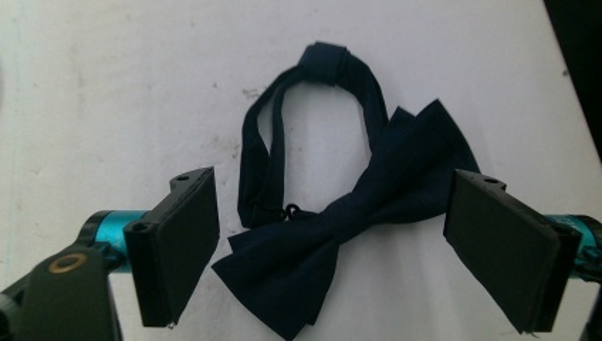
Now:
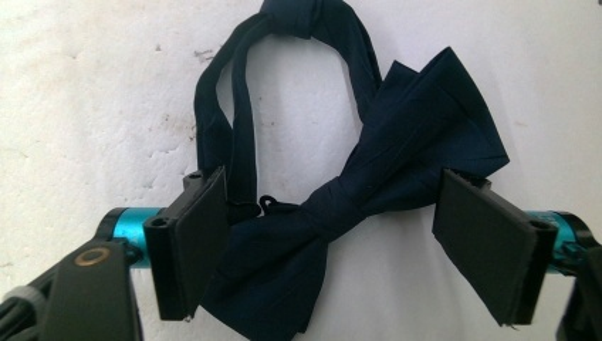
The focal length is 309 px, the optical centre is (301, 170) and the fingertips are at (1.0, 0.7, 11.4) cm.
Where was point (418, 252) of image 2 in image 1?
[414, 261]
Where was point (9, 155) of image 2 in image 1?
[89, 159]
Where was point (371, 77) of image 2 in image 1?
[380, 118]
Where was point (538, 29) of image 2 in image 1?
[516, 90]
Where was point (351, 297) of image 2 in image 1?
[356, 296]
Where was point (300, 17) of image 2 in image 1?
[328, 70]
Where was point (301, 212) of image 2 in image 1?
[319, 218]
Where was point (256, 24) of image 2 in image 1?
[293, 73]
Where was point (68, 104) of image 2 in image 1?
[140, 123]
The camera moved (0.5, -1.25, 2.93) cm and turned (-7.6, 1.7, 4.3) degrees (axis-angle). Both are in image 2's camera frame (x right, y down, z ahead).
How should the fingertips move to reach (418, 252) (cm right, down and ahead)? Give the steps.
Same point in image 1: (414, 261)
Lens distortion: small
With the camera's turn undone = (414, 261) rotated by (7.6, -1.7, -4.3) degrees = (406, 209)
Parallax in y = 209 - 252 = -43 px
Pixels from centre = 209 - 170 = 39 px
Depth = (focal length * move down - pixels from centre * move ahead) / parallax = (309 * (-1.25) - 39 * 2.93) / (-43) = (-386.25 - 114.27) / (-43) = -500.52 / (-43) = 11.6 cm
Right of the camera = (x - centre x) * depth / focal length = (418 - 301) * 11.6 / 309 = 4.4 cm
Down from the camera = (y - centre y) * depth / focal length = (252 - 170) * 11.6 / 309 = 3.1 cm
From the fingertips = (right, down, depth) - fingertips = (4.4, 3.1, 11.6) - (1.0, 0.7, 11.4) = (3.4, 2.4, 0.2) cm
Between the fingers? no
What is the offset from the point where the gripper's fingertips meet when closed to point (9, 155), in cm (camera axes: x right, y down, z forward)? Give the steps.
Same point in image 1: (89, 159)
Lens distortion: small
With the camera's turn undone = (89, 159) rotated by (7.6, -1.7, -4.3) degrees = (71, 134)
Parallax in x = 71 - 9 = 62 px
Pixels from centre = 71 - 301 = -230 px
Depth = (focal length * move right - pixels from centre * move ahead) / parallax = (309 * 0.5 - (-230) * 2.93) / 62 = (154.5 - (-673.9)) / 62 = 828.4 / 62 = 13.4 cm
Right of the camera = (x - centre x) * depth / focal length = (9 - 301) * 13.4 / 309 = -12.7 cm
Down from the camera = (y - centre y) * depth / focal length = (155 - 170) * 13.4 / 309 = -0.7 cm
From the fingertips = (right, down, depth) - fingertips = (-12.7, -0.7, 13.4) - (1.0, 0.7, 11.4) = (-13.7, -1.4, 2.0) cm
Between the fingers? no
